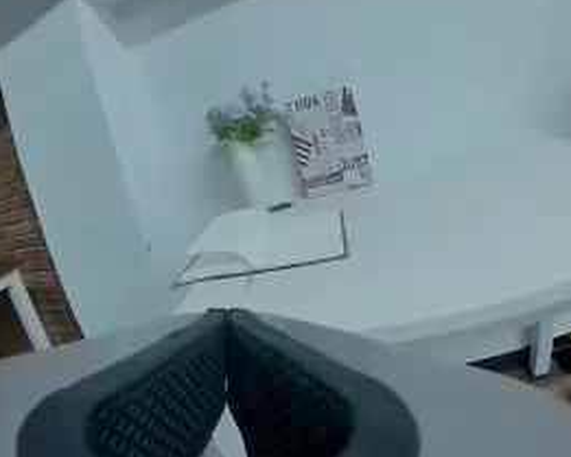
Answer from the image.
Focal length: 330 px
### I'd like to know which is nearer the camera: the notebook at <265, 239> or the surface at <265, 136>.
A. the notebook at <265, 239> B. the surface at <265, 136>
A. the notebook at <265, 239>

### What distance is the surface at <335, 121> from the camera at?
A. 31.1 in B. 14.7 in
A. 31.1 in

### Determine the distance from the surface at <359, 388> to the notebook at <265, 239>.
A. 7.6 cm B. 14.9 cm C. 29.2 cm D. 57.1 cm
D. 57.1 cm

